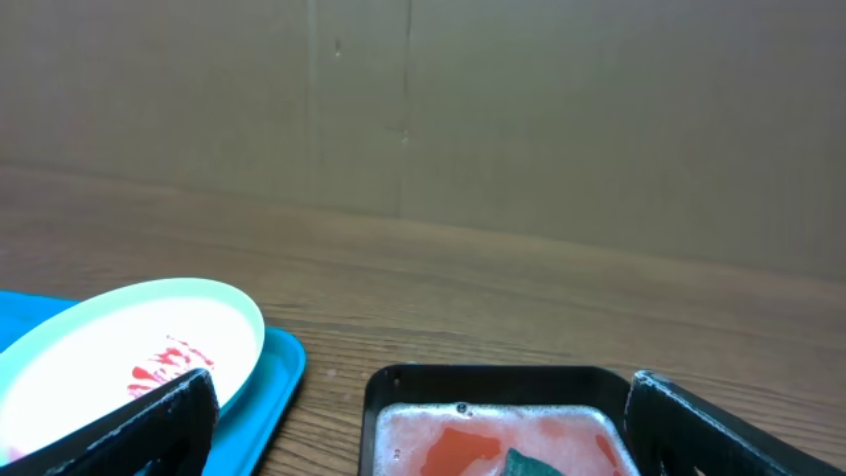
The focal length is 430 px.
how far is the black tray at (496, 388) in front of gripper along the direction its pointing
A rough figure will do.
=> Roughly 0.17 m ahead of the tips.
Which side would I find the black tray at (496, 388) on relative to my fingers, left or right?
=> right
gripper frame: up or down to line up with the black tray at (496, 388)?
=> Move down.
